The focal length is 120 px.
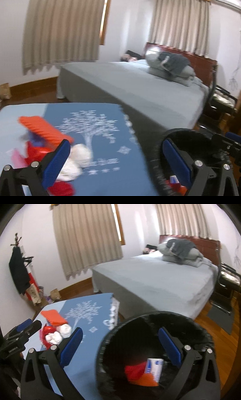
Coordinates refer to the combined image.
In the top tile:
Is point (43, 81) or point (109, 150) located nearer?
point (109, 150)

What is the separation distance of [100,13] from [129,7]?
1.087 metres

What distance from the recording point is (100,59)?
8.339 feet

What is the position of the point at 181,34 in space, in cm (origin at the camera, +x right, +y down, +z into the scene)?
(132.6, -139.7, 198.3)

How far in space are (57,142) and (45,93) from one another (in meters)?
1.843

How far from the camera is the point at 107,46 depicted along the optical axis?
8.320ft

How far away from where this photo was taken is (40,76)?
5.578ft

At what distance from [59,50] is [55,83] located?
0.620 m

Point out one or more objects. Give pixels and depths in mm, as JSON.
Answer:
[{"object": "grey bed", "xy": [135, 87], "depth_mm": 930}, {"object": "blue table", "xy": [109, 191], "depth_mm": 185}, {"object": "orange wrapper", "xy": [41, 127], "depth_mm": 228}]

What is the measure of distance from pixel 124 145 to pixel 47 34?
81.28 inches

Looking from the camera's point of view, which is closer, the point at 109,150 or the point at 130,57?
the point at 109,150

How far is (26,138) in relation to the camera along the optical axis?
0.834 feet

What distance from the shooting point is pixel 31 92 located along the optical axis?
1592 mm

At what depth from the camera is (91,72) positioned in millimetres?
1164

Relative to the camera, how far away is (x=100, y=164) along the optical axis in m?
0.247

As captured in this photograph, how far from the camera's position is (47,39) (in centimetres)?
147.5

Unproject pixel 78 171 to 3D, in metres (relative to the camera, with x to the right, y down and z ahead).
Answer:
(-0.091, 0.157, 0.201)

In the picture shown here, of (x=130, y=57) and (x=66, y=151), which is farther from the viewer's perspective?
(x=130, y=57)
